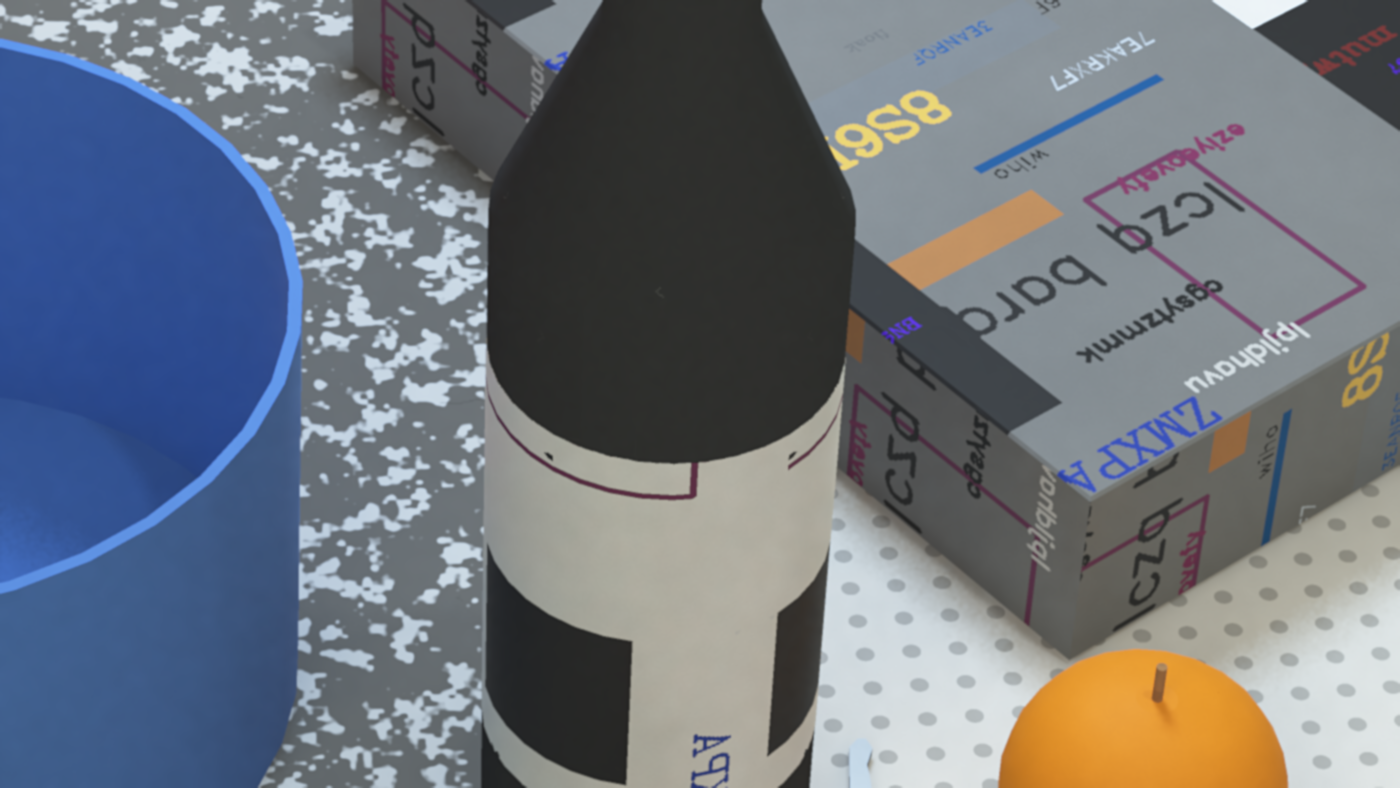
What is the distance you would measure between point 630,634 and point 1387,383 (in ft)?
0.841

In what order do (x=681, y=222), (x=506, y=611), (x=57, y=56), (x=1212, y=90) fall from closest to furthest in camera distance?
(x=681, y=222) < (x=506, y=611) < (x=57, y=56) < (x=1212, y=90)

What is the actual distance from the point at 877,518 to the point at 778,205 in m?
0.246

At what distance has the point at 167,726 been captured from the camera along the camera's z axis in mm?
1020

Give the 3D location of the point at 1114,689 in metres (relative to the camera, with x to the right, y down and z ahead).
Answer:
(0.093, 0.066, 1.029)

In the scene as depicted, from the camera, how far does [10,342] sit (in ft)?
3.787

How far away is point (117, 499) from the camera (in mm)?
1141

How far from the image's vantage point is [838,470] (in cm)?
116.6

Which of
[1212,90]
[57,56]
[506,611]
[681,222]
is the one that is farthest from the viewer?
[1212,90]

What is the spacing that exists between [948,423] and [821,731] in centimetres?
8.2

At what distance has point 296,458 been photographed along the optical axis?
3.426 ft

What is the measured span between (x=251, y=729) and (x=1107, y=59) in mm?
306

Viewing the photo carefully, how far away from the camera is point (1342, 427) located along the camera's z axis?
3.750 ft

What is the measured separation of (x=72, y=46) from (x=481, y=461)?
0.668 ft

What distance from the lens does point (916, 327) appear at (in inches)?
44.27

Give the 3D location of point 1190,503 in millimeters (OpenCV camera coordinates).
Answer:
(119, 27, 1114)

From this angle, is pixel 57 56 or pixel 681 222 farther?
pixel 57 56

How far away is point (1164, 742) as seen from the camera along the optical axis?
1.018 m

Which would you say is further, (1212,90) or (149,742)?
(1212,90)

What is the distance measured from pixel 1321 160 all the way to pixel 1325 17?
0.061 metres

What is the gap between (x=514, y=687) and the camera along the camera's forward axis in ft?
3.312

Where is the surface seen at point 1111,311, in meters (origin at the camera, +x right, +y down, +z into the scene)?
(0.101, -0.020, 1.132)

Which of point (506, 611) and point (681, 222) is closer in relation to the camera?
point (681, 222)
